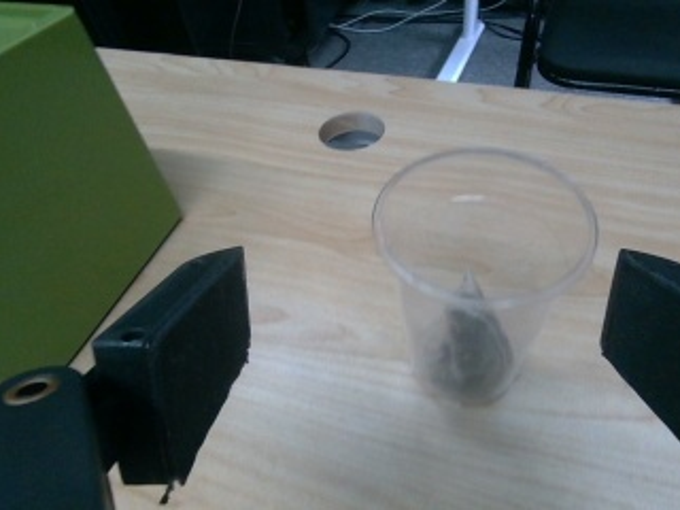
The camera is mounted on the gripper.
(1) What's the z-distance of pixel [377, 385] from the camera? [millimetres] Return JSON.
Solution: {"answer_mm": 211}
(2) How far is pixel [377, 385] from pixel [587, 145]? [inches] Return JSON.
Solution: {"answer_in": 8.8}
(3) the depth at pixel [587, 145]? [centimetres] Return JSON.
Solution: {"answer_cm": 30.2}
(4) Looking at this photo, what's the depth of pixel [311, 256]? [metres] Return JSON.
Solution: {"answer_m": 0.271}
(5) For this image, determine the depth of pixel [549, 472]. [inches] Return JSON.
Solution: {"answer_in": 6.9}
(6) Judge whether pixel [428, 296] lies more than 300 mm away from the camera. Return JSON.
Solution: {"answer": false}
